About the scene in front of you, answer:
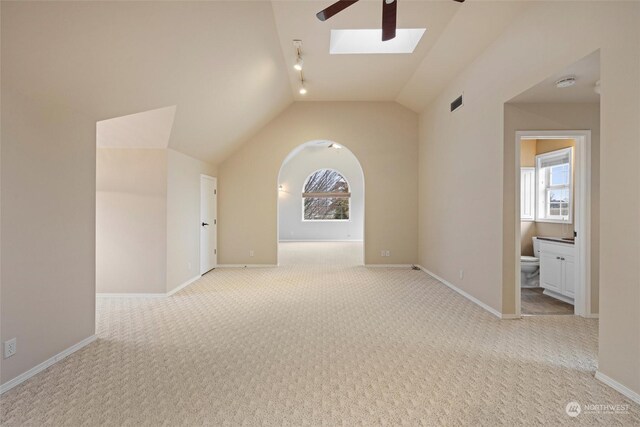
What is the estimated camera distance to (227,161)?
664cm

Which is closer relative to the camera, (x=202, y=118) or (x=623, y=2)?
(x=623, y=2)

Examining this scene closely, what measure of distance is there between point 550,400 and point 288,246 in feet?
29.2

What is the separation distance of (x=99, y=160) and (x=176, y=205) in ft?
3.79

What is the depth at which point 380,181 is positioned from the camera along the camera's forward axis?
662cm

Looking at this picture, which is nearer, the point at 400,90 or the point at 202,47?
the point at 202,47

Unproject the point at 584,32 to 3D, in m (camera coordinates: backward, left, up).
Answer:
(-2.43, -2.05, 1.40)

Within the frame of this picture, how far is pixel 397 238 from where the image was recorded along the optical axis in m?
6.59

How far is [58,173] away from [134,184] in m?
1.85

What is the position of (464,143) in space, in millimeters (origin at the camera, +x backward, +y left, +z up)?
(-4496, -2070, 1003)

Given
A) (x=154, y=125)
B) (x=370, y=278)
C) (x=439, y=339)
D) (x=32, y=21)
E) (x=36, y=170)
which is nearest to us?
(x=32, y=21)

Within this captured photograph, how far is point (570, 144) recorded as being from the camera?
4.89 m

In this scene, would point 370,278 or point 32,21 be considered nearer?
point 32,21

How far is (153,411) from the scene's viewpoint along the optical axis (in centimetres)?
195

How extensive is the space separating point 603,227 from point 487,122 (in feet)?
6.51

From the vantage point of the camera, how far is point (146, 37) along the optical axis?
2682mm

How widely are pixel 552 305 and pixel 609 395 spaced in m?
2.34

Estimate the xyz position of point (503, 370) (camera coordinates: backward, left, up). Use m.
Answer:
(-2.43, -1.42, -1.22)

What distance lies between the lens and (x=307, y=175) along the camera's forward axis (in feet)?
39.7

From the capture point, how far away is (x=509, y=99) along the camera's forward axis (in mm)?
3426

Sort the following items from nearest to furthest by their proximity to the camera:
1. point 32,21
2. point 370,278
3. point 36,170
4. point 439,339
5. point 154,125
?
1. point 32,21
2. point 36,170
3. point 439,339
4. point 154,125
5. point 370,278

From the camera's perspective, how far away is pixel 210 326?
337 cm

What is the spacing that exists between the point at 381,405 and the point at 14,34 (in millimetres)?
3342
